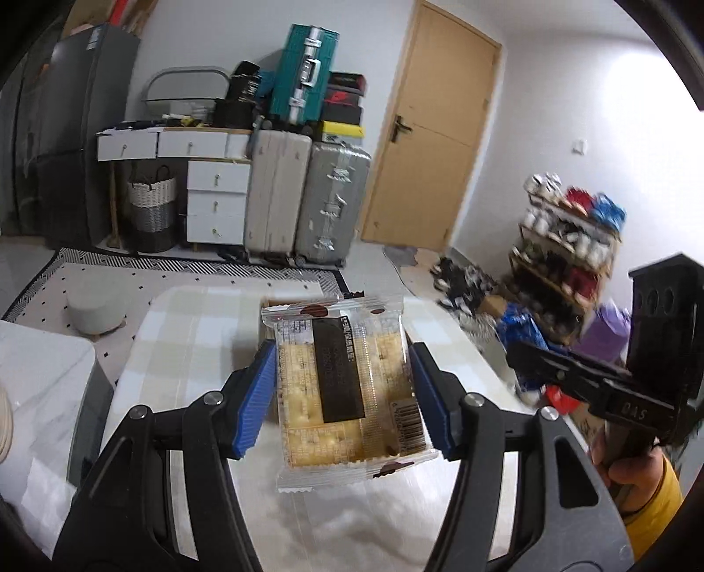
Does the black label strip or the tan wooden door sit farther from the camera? The tan wooden door
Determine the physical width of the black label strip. 0.018 meters
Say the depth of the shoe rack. 1.162 meters
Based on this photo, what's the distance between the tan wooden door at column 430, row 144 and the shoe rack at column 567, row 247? 1.412 meters
